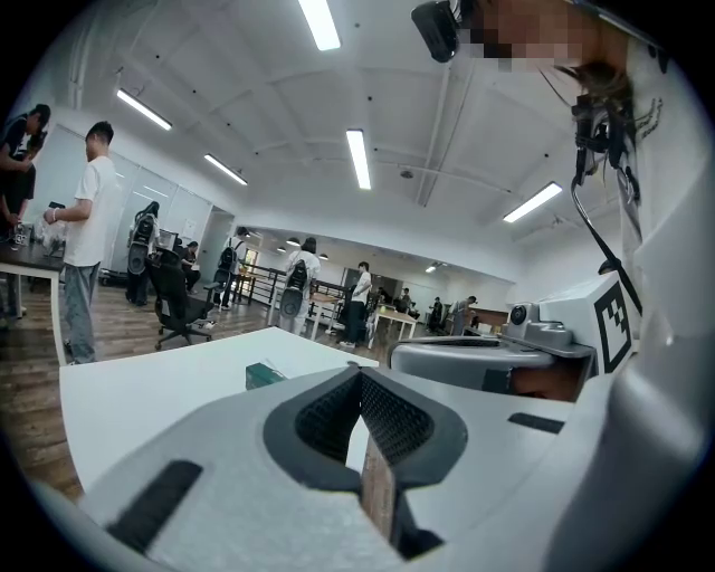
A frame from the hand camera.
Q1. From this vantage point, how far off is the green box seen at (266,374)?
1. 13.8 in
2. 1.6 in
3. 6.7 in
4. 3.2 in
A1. 1.

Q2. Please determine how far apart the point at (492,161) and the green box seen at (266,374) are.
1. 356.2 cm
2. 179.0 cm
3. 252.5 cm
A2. 1.

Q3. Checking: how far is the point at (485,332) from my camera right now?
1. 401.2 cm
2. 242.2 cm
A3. 1.

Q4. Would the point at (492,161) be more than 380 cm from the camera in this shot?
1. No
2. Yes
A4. 1.

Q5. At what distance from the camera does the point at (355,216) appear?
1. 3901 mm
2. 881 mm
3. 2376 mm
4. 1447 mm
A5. 1.

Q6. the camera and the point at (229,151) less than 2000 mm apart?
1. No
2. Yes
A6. 1.

